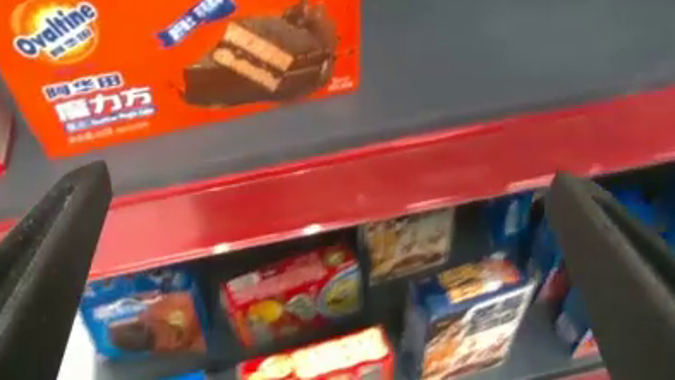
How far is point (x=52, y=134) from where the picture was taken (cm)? about 26.3 cm
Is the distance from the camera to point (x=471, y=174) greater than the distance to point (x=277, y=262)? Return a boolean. false
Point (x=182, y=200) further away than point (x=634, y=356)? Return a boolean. true
